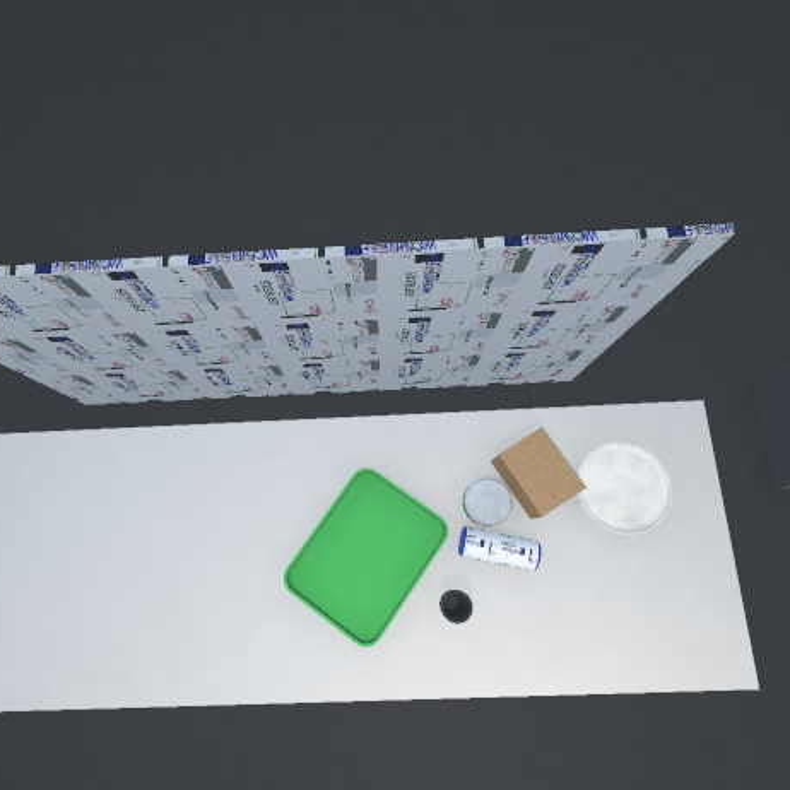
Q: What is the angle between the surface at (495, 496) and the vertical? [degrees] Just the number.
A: 90
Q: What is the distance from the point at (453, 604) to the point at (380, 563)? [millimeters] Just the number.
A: 147
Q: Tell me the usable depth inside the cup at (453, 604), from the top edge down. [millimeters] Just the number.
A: 80
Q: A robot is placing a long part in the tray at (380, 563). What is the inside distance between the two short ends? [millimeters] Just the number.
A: 249
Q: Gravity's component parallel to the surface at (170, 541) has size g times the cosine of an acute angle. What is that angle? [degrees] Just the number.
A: 90
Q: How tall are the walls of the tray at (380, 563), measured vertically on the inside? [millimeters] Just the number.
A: 33
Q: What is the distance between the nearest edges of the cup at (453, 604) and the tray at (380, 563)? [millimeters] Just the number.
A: 46
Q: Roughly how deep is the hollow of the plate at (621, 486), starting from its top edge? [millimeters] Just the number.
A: 9
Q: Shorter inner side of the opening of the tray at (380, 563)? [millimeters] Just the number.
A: 189
